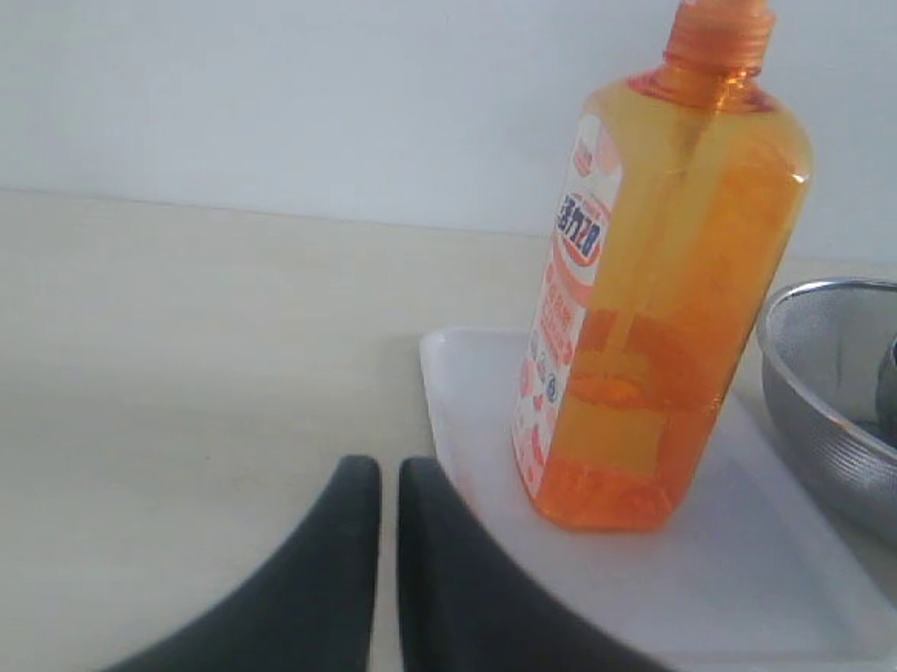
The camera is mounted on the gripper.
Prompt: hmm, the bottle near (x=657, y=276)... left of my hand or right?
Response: right

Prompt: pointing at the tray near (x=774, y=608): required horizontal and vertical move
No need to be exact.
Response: right: 16 centimeters; down: 16 centimeters

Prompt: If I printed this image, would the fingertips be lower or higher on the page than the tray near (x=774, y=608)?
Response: higher

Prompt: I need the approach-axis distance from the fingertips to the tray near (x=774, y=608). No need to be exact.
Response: 18 centimeters

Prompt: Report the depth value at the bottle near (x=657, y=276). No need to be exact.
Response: 29 centimeters

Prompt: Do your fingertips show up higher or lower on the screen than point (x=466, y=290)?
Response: lower

